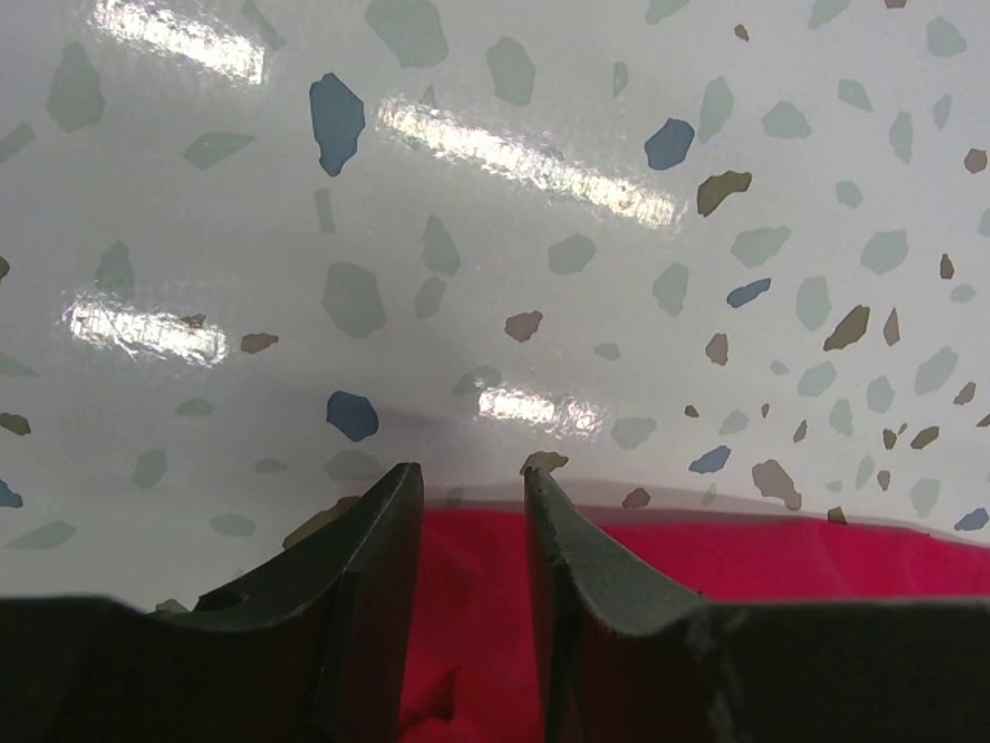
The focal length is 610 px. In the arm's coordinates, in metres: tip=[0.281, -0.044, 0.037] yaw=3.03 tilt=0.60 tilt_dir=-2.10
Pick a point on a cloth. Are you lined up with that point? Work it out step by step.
Cloth: pixel (469, 689)
Going straight down, the gripper lands at: (449, 434)
Error right in the image: about 0.002 m
Error up in the image: about -0.084 m
Image right, in the arm's axes = (cos(yaw), sin(yaw)) = (cos(3.03), sin(3.03)) = (-0.994, 0.111)
Image up, in the arm's axes = (-sin(yaw), cos(yaw)) = (-0.111, -0.994)
Move = error right * image right + error up * image up = 0.002 * (-0.994, 0.111) + (-0.084) * (-0.111, -0.994) = (0.007, 0.084) m
New position = tip + move = (0.281, -0.044) + (0.007, 0.084) = (0.288, 0.040) m
Length of the move = sqrt(0.007^2 + 0.084^2) = 0.084 m
Lined up (within 0.02 m)? 0.084 >= 0.02, so no
